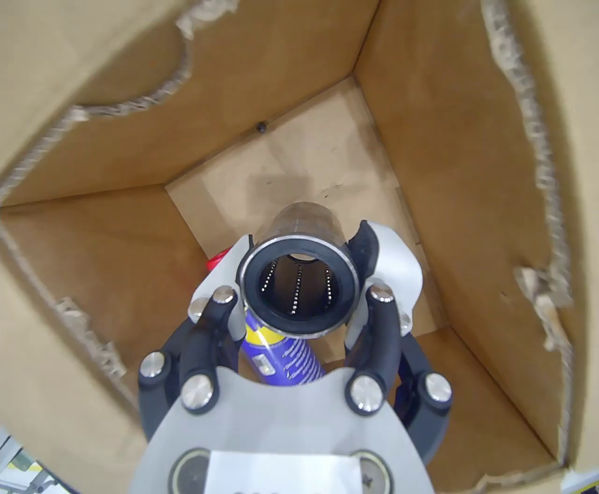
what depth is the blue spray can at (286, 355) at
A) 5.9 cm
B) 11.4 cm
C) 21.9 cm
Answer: C
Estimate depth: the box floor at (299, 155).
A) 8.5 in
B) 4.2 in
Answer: A
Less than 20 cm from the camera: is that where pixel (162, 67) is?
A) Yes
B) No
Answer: A
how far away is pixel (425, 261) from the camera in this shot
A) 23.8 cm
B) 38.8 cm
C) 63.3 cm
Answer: A
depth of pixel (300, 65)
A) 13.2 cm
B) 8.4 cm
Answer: A
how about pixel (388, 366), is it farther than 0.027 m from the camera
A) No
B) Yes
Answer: B
